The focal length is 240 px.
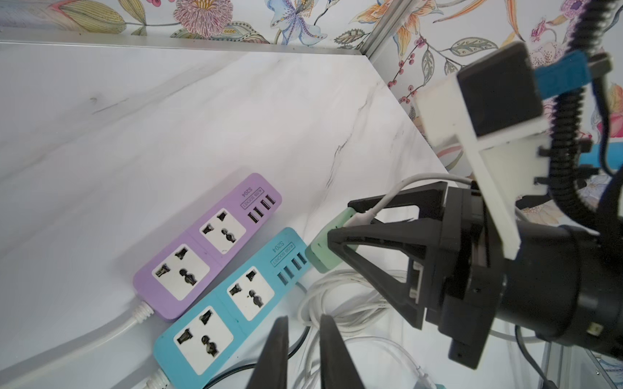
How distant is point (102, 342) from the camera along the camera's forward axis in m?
0.185

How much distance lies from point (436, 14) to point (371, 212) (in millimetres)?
621

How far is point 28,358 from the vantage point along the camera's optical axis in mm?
164

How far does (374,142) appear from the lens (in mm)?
491

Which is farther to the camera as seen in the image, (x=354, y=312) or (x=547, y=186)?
(x=354, y=312)

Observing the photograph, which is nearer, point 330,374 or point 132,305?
point 330,374

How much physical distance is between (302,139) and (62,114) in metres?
0.283

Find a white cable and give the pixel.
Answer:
[386, 196]

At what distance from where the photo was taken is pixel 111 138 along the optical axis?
9.89 inches

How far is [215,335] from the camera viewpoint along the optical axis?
19.6 cm

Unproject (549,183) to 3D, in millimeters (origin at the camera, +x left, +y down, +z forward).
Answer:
(-113, -5, 119)

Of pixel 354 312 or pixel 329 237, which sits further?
pixel 354 312

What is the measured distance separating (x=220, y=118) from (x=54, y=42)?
0.625 feet

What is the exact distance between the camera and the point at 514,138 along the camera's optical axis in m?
0.103

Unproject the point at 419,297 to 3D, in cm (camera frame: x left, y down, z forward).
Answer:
(-6.1, 5.4, 13.9)

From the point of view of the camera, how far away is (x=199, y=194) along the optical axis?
0.891 feet

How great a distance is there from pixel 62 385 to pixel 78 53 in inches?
12.35

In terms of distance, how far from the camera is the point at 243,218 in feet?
0.825
